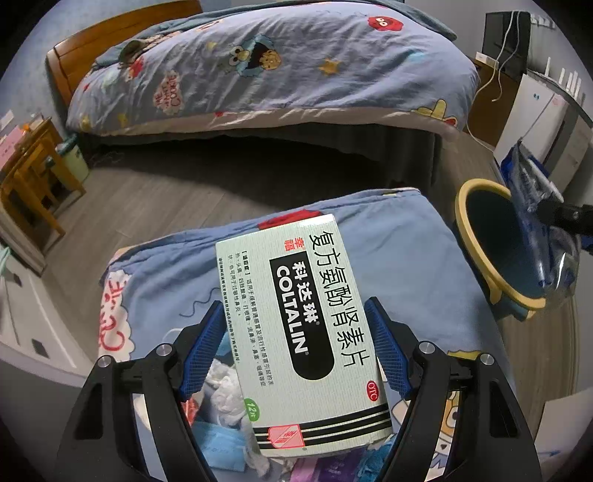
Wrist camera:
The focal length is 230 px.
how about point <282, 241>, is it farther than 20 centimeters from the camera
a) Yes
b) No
b
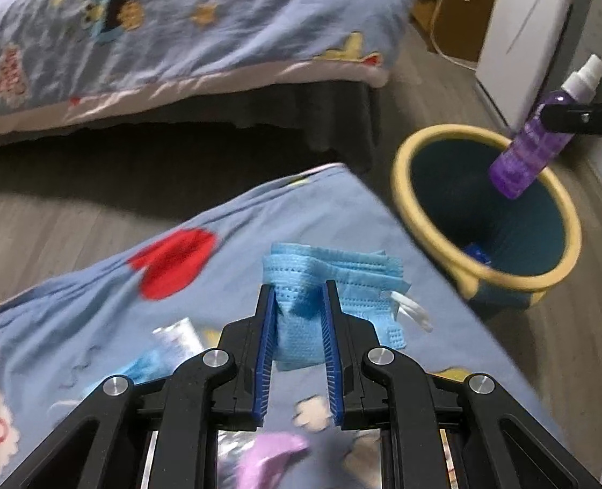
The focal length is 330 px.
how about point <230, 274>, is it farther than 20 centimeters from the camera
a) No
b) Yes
b
